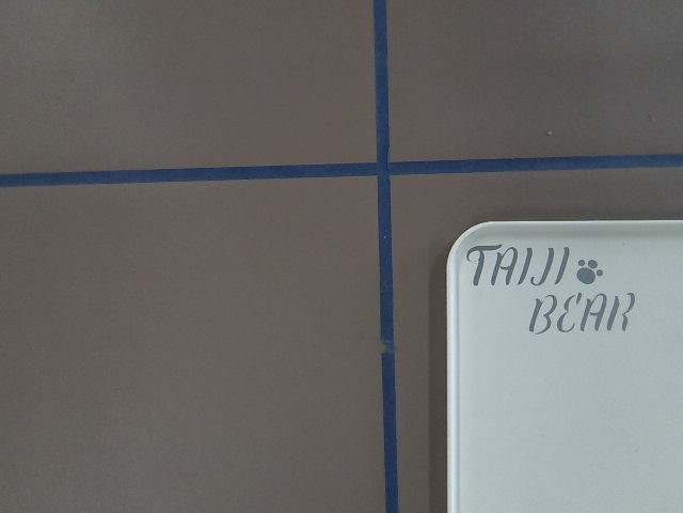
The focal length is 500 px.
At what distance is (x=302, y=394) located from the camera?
1.267ft

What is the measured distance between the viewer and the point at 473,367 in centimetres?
38.2

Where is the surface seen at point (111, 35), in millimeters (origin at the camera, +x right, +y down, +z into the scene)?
(-178, -172, 381)

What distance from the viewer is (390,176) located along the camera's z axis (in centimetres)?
38.3

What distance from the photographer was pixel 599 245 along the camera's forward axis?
0.381m

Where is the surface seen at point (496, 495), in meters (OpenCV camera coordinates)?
(0.119, 0.182, 0.383)

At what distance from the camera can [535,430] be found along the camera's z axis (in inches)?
15.07

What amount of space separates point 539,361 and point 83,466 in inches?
14.34

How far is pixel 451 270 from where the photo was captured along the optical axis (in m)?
0.373

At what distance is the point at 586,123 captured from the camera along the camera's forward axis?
38.1 cm

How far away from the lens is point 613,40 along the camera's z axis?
380 millimetres

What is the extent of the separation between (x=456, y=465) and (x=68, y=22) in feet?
1.486

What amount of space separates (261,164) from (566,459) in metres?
0.327

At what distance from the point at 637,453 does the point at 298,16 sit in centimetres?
42.7

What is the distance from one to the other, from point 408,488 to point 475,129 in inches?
11.13

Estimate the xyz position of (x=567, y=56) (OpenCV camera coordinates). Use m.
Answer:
(0.173, -0.156, 0.380)

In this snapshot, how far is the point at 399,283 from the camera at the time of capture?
1.260 ft

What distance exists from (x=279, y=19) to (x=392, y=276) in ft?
0.705
